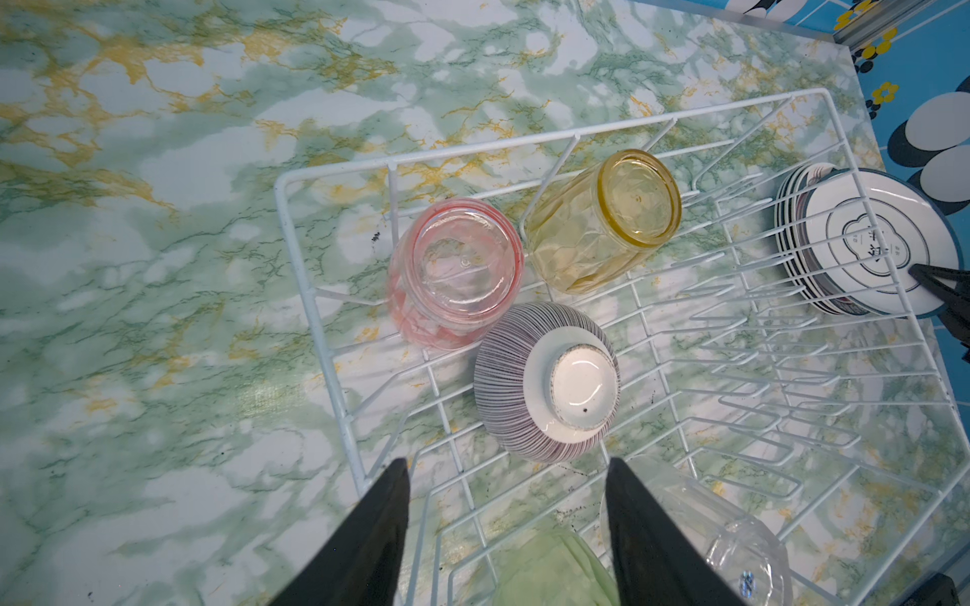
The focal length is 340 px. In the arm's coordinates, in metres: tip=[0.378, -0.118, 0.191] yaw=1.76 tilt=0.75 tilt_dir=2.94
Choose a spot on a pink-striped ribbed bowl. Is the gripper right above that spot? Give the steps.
Pink-striped ribbed bowl: at (546, 383)
Going straight down, the gripper lands at: (427, 407)
Offset right in the picture ≈ 0.064 m
Offset up in the picture ≈ 0.017 m
Picture right, in the arm's axes = (cos(yaw), sin(yaw)) = (cos(1.76), sin(1.76)) = (-0.188, 0.982)
Picture up, in the arm's axes = (-sin(yaw), cos(yaw)) = (-0.982, -0.188)
Move = offset right · picture right + offset up · picture up = 0.064 · (-0.188, 0.982) + 0.017 · (-0.982, -0.188) = (-0.029, 0.060) m
Goal = tip + move = (0.378, -0.118) + (-0.029, 0.060) = (0.349, -0.058) m
Distance to move = √((-0.029)² + 0.060²) = 0.067 m
Lined up (within 0.02 m)? 0.067 ≥ 0.02, so no
